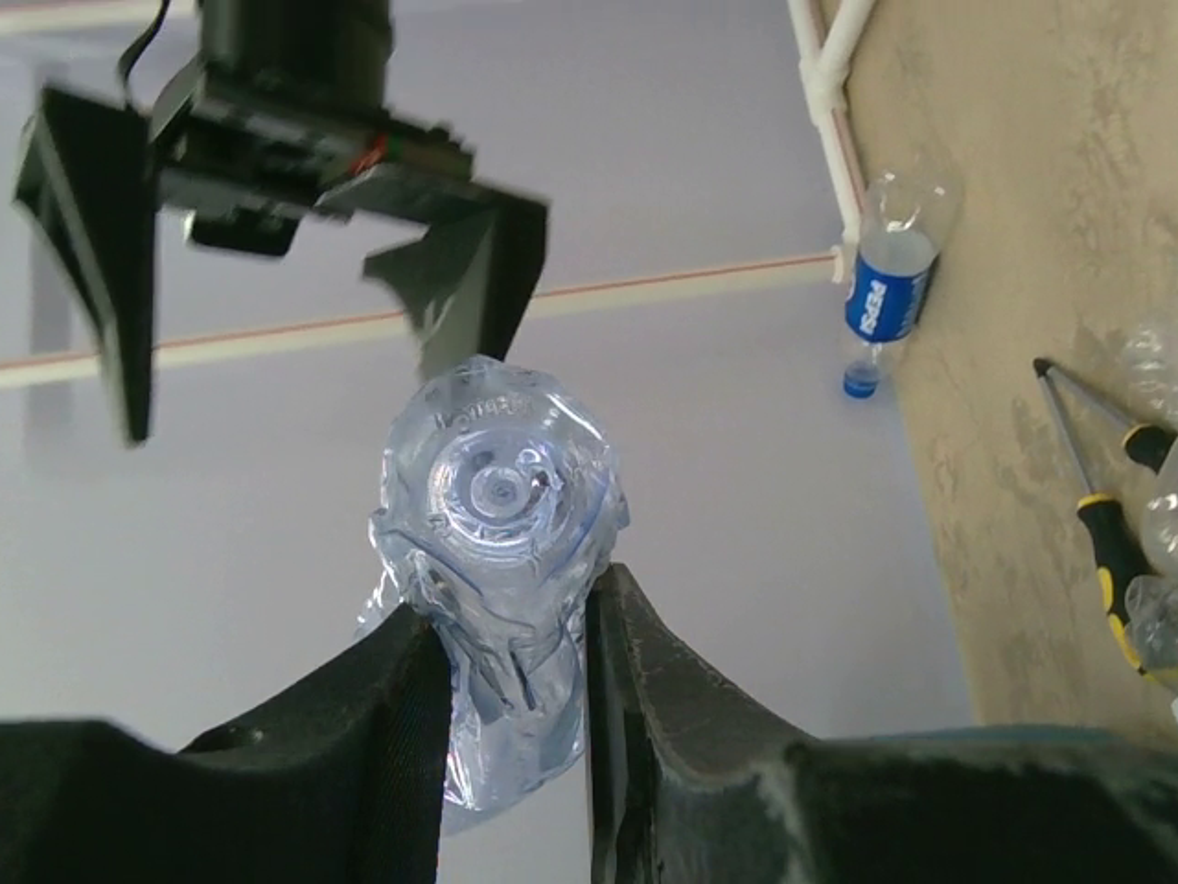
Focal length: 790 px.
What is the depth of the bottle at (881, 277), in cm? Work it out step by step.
Real size ≈ 5.7 cm
Opposite edges: (856, 268), (925, 294)
Size in pixels = √((925 − 856)² + (294 − 268)²) = 74 px
Distance = focal length × real size / size in pixels = 790 × 5.7 / 74 = 60.9 cm
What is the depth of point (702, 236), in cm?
79.4
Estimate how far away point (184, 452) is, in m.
0.761
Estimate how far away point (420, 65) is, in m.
0.850
